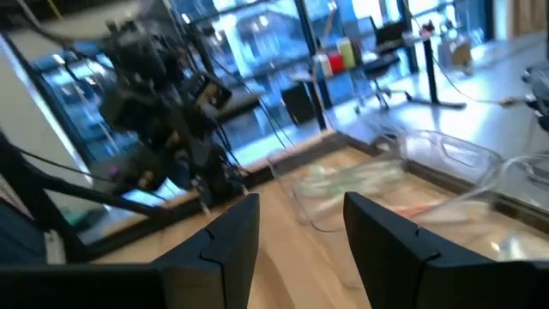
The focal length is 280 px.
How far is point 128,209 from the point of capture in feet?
2.14

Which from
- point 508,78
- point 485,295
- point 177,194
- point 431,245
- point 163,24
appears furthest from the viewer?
point 508,78

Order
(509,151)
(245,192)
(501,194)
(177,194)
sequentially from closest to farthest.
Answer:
(501,194), (245,192), (177,194), (509,151)

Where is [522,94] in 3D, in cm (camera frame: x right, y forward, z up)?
(223.6, 253.1, 54.7)

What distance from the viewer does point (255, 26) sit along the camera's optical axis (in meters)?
3.49

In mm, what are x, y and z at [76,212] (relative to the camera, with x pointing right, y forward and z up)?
(-2431, 3287, -696)

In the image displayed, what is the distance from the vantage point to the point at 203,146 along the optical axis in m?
0.33

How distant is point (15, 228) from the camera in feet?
8.26

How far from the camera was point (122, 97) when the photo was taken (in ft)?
1.02

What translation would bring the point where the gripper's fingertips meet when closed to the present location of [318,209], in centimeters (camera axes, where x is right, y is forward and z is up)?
(6.4, 42.3, -8.8)

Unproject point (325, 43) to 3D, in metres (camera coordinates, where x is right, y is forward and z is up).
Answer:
(0.603, 3.667, 1.467)

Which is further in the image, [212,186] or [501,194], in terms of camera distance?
[212,186]

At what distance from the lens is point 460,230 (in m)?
0.39

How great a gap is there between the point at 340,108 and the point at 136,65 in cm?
360.1

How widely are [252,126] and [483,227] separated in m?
3.49

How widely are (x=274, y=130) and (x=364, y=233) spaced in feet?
12.48

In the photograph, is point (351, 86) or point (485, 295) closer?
point (485, 295)

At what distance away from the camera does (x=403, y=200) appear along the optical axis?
0.49m

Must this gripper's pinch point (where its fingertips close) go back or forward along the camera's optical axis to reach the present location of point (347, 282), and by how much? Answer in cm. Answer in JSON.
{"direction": "forward", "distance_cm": 26.4}

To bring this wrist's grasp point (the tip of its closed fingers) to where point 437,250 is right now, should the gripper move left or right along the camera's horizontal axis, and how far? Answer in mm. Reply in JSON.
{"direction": "right", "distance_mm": 25}

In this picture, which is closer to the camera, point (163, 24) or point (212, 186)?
point (212, 186)

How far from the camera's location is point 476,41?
4.34 metres

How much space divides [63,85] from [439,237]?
388.9 cm

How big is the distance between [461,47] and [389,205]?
14.258 ft

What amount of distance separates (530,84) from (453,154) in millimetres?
3194

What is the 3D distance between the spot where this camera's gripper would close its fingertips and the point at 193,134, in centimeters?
25.5

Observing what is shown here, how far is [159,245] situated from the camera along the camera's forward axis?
2.018ft
